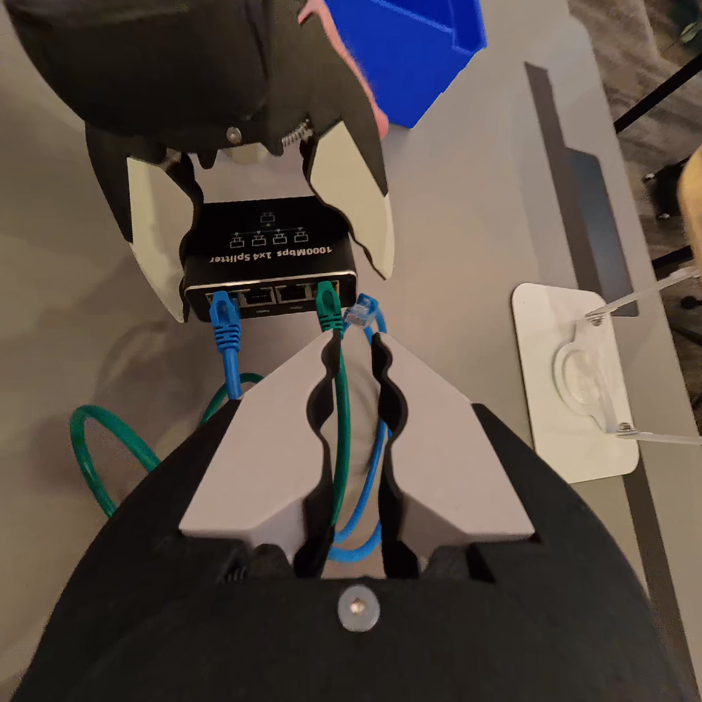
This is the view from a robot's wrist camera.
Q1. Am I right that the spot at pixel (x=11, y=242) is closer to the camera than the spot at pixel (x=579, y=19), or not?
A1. yes

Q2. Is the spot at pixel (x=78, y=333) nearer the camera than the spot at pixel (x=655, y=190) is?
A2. yes

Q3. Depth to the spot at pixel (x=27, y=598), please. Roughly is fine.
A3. 19 cm

